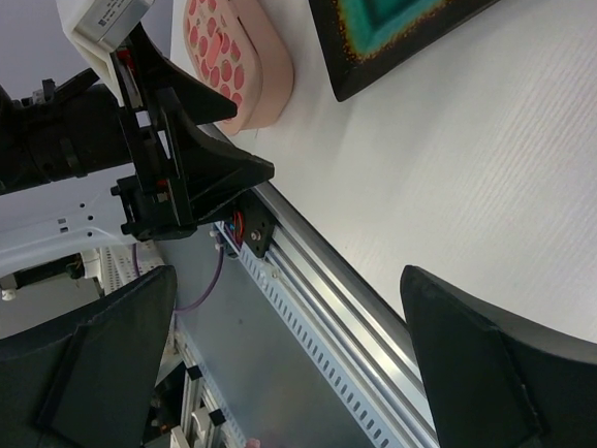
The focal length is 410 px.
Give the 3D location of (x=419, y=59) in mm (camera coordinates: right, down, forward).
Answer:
(88, -120, 293)

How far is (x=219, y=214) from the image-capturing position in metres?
0.543

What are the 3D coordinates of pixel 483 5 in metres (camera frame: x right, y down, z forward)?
(0.104, -0.123, 0.226)

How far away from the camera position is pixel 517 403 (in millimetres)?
73

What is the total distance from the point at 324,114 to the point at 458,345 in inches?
12.55

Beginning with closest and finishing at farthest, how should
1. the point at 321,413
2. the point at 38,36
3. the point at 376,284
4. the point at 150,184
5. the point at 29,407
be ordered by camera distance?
the point at 29,407
the point at 150,184
the point at 376,284
the point at 321,413
the point at 38,36

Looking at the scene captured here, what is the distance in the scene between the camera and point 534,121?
0.241 meters

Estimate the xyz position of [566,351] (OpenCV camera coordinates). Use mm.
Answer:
(45, 22, 68)

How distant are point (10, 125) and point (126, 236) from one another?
0.824ft

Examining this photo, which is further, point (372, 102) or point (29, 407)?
point (372, 102)

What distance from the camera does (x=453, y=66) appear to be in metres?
0.274

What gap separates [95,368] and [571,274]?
0.848 ft

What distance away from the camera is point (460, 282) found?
0.304 m

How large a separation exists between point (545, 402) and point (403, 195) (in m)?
0.275

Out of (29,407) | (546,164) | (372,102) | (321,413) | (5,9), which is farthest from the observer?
(5,9)

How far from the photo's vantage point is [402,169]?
32.6 cm

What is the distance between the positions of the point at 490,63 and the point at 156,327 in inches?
9.78

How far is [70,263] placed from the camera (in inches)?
53.59

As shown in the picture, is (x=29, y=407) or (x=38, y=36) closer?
(x=29, y=407)

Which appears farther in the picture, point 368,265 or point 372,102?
point 368,265

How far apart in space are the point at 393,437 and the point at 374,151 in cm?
27.8

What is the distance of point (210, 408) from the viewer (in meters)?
0.839

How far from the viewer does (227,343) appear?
0.694m
